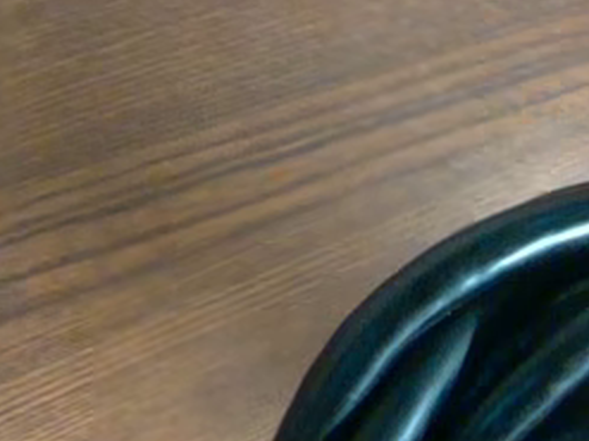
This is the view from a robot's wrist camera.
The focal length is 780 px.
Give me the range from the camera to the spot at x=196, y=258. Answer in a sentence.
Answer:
From the lens, the spot at x=196, y=258 is about 10.1 inches away.
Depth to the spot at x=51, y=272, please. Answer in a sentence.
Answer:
The spot at x=51, y=272 has a depth from the camera of 9.6 inches.
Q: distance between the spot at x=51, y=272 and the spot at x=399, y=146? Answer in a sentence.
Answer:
Taking depth into account, the spot at x=51, y=272 and the spot at x=399, y=146 are 5.0 inches apart.
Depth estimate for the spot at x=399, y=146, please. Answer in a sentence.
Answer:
From where the picture was taken, the spot at x=399, y=146 is about 11.0 inches away.
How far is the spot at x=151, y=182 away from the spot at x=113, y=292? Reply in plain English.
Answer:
Straight-line distance, the spot at x=151, y=182 to the spot at x=113, y=292: 1.5 inches.
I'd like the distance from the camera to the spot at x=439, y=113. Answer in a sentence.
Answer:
The photo places the spot at x=439, y=113 at a depth of 11.2 inches.
